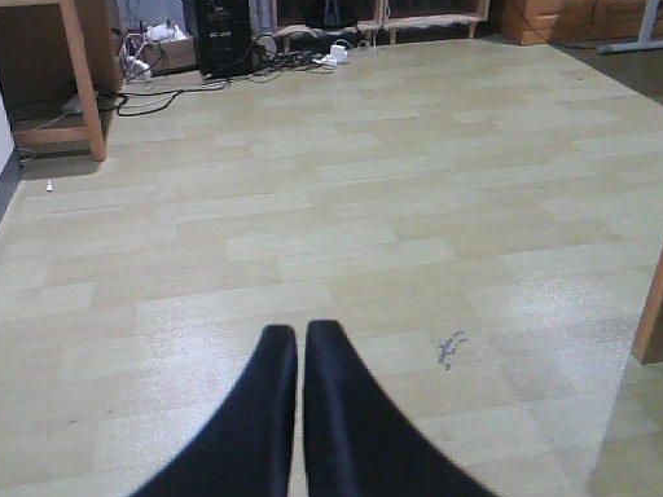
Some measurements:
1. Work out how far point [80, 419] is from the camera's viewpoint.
Roughly 1266 millimetres.
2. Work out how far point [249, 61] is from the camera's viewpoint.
Roughly 3040 millimetres.
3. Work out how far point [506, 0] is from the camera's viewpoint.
Roughly 3427 millimetres.
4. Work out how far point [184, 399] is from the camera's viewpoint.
Roughly 1312 millimetres.
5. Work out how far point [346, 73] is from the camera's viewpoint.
Roughly 3082 millimetres.
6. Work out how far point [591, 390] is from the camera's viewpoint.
Roughly 1326 millimetres.
